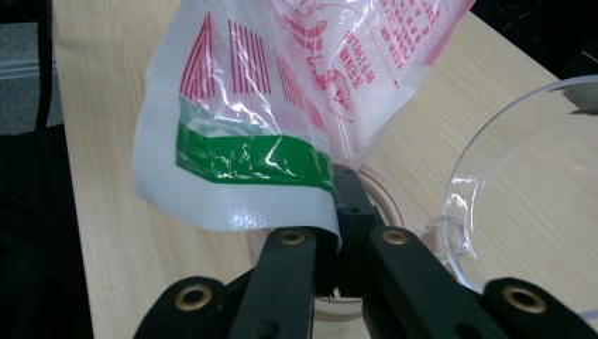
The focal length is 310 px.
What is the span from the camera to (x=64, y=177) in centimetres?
30.6

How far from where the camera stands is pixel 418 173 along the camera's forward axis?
29.1 cm

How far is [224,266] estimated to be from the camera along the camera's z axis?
21.4 cm

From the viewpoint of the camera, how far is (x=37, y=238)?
0.262 m

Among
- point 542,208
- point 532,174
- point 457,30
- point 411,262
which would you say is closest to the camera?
point 411,262

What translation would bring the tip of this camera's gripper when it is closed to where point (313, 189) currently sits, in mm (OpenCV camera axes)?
(-5, -1, -26)

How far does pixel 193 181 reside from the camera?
7.9 cm

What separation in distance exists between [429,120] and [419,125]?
0.053 ft

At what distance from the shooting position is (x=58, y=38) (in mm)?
316

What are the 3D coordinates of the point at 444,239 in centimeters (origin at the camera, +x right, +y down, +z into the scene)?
(6.4, 3.0, 13.3)

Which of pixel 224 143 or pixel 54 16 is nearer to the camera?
pixel 224 143

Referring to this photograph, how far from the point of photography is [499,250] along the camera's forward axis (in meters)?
0.257

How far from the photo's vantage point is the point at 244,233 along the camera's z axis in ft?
0.751

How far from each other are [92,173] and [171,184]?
20.5 cm

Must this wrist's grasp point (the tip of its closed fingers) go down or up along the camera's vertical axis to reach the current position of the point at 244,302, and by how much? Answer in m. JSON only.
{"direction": "down", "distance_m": 0.018}

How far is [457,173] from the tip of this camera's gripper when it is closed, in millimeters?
68

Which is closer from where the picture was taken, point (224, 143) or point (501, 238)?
point (224, 143)

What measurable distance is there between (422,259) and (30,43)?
63.69 inches

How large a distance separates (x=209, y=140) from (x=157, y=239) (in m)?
0.164

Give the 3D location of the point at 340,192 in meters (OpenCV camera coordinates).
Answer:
(0.014, 0.008, 0.102)

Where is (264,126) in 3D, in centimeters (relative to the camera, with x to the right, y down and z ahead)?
(-1.0, -1.2, 8.8)

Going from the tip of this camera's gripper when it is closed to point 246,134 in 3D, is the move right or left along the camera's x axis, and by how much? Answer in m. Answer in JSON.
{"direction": "left", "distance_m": 0.023}

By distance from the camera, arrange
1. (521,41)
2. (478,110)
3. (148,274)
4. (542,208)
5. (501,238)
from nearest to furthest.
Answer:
(148,274) < (501,238) < (542,208) < (478,110) < (521,41)

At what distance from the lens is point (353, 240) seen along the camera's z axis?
0.085 meters

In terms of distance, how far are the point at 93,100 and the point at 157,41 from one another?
103 millimetres

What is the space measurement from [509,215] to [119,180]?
0.339m

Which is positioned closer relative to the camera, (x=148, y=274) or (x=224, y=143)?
(x=224, y=143)
